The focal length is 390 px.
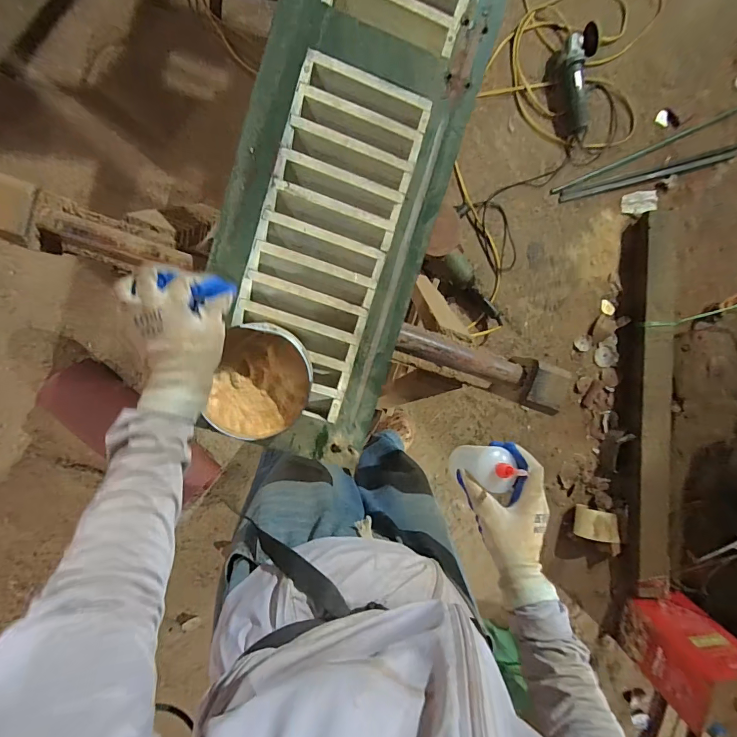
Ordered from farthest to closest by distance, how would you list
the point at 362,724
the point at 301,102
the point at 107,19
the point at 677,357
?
1. the point at 677,357
2. the point at 107,19
3. the point at 301,102
4. the point at 362,724

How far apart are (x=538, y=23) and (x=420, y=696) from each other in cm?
173.8

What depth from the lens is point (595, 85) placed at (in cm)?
131.4

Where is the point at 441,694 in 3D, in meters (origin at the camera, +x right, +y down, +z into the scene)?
(0.042, 0.188, 0.225)

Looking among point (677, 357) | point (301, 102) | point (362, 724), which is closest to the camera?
point (362, 724)

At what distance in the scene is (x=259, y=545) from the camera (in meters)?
0.48

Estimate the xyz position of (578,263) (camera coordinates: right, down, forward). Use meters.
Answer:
(0.747, -0.372, 1.379)

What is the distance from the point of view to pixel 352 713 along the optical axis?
0.21m

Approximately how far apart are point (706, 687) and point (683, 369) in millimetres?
1076

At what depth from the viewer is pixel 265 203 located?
0.53 m

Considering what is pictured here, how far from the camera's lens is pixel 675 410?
153.7 cm

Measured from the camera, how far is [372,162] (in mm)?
533

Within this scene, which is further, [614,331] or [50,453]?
[614,331]

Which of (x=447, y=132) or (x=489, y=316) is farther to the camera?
(x=489, y=316)

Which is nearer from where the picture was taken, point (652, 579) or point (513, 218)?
point (513, 218)

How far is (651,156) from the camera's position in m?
1.35

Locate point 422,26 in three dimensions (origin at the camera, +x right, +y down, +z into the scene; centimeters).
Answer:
(7.3, -46.4, 52.5)

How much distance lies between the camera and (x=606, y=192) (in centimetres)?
136.1

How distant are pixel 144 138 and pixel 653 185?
1699 millimetres

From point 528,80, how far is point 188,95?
1.08m

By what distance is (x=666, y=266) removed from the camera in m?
1.35

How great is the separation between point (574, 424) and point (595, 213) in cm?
77.1

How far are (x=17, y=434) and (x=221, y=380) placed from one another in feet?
3.76
